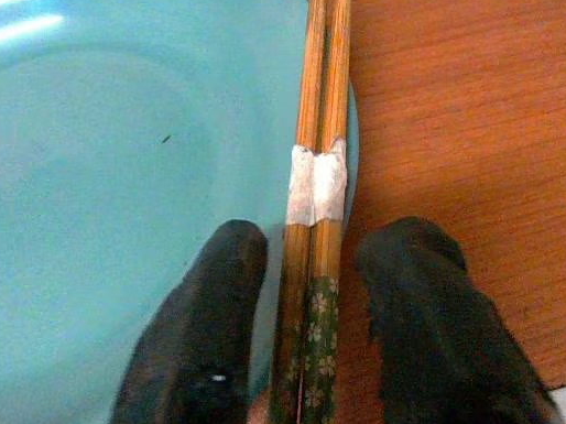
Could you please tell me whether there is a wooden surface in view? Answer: Yes, there is.
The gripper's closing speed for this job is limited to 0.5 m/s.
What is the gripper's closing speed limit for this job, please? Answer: 0.5 m/s
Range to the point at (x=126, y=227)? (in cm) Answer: 13.9cm
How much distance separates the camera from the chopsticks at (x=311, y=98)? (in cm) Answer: 12.1cm
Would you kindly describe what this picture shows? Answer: A gripper's two dark fingers are on either side of a pair of patterned wooden chopsticks, with a light blue dish and a wooden surface beneath.
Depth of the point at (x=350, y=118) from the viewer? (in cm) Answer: 12.9cm
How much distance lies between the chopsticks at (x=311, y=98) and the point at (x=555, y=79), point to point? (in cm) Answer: 10.4cm
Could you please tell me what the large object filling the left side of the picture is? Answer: It is a light blue plate or shallow dish.
